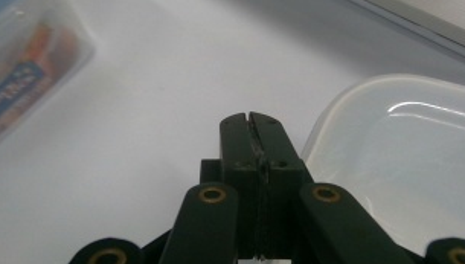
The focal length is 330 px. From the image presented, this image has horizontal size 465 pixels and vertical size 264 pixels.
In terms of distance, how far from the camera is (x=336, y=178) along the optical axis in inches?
6.54

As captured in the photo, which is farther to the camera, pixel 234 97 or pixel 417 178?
pixel 234 97

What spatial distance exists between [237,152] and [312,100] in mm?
105

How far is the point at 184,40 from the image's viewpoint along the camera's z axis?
204 millimetres

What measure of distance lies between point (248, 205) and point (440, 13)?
0.170 m

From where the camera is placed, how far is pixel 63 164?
176mm

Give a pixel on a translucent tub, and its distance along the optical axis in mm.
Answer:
(431,169), 162 mm

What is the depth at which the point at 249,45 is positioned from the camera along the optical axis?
19.9 cm

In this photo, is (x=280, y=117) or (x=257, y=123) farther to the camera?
(x=280, y=117)

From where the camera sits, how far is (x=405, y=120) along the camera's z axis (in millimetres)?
174

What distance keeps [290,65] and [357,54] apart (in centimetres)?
3.9

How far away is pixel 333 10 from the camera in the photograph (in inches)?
8.12

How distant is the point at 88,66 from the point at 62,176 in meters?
0.070

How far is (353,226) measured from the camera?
62mm

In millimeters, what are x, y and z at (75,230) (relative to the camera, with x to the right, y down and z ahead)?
(-78, 48, 161)

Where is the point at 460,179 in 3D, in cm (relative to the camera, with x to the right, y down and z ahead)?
(10.4, 2.2, 15.6)

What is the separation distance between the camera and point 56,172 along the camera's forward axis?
6.85 inches
